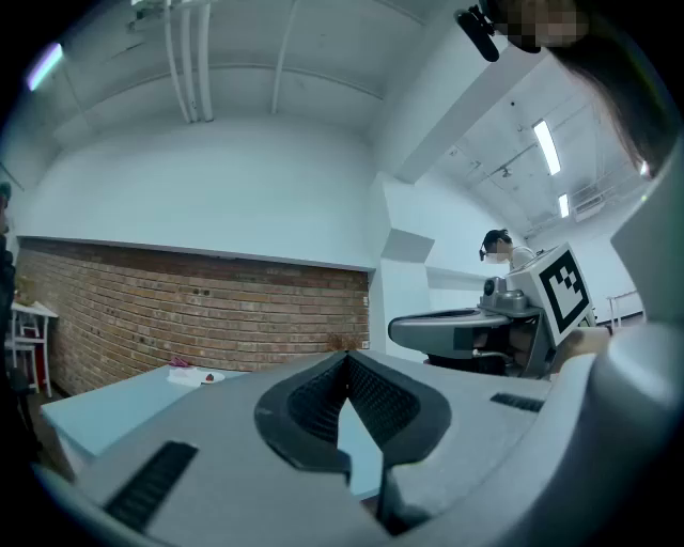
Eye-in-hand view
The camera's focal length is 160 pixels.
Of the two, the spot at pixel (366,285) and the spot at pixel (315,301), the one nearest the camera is the spot at pixel (315,301).
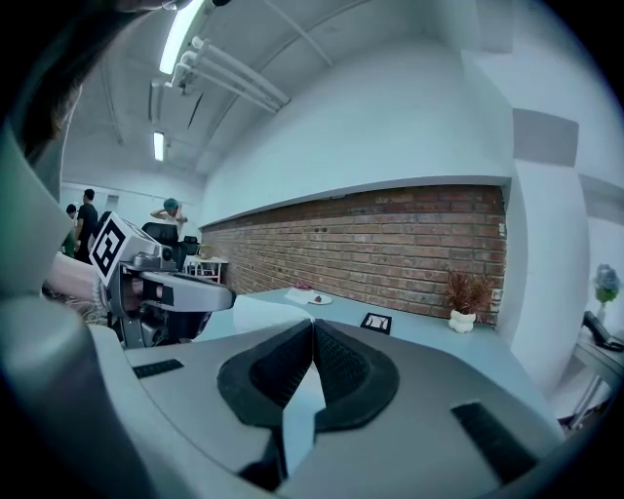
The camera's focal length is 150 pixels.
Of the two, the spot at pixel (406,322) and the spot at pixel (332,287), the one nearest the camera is the spot at pixel (406,322).
